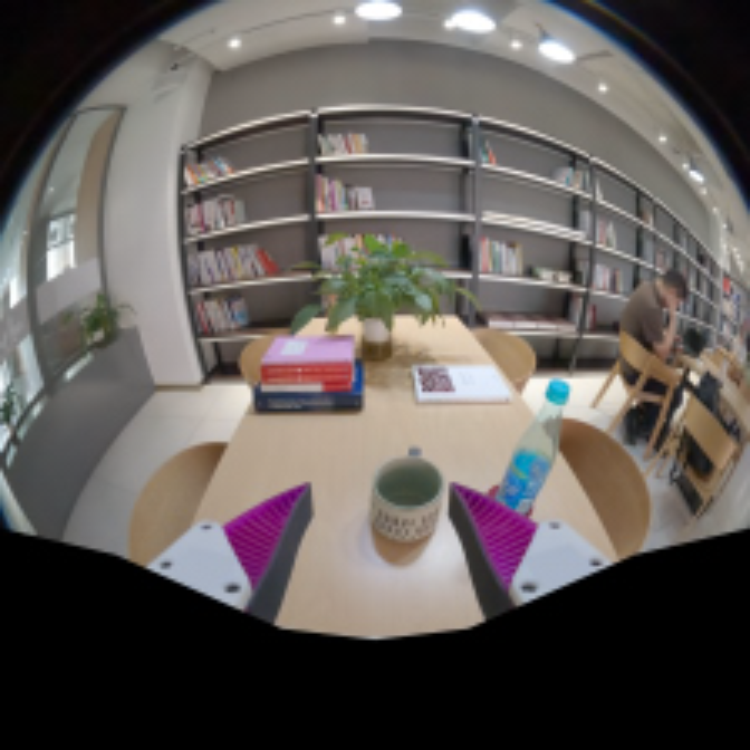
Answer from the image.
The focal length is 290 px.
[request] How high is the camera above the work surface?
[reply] 38.5 centimetres
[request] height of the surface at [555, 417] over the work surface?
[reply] 18.8 centimetres
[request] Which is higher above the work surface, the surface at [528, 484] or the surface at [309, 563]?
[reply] The surface at [528, 484]
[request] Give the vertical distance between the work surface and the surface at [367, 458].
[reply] 0.0 centimetres
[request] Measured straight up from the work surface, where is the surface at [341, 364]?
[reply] 10.7 centimetres
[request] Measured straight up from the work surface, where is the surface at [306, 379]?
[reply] 7.6 centimetres
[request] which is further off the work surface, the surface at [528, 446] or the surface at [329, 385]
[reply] The surface at [528, 446]
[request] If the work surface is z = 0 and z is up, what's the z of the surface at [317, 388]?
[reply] 5.4 centimetres
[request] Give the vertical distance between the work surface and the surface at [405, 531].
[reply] 4.0 centimetres
